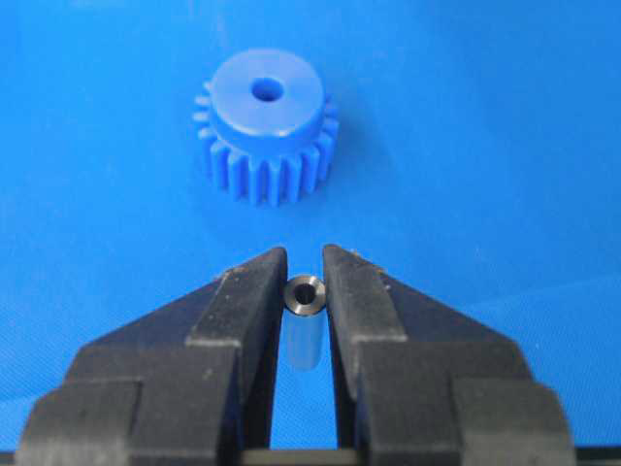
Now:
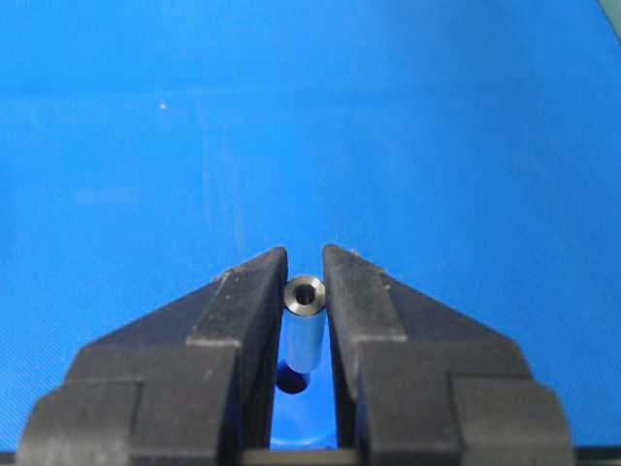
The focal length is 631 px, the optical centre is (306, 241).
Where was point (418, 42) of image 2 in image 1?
out of view
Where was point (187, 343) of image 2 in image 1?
on the gripper
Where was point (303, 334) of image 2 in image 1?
moved
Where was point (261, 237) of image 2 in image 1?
[240, 30]
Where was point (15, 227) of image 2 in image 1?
[23, 26]
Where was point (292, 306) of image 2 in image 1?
moved
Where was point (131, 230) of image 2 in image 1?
[125, 27]
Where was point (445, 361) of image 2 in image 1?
on the gripper
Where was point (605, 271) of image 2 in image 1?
[546, 51]
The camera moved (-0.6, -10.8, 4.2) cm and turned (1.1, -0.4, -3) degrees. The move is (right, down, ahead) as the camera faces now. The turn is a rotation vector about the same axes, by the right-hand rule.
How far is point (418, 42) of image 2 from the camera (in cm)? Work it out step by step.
Match in image 1: out of view, so can't triangulate
Depth ≈ 38.3 cm
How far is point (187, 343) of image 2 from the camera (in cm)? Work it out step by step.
Match in image 1: it moves with the camera, so can't triangulate
Depth ≈ 9.3 cm
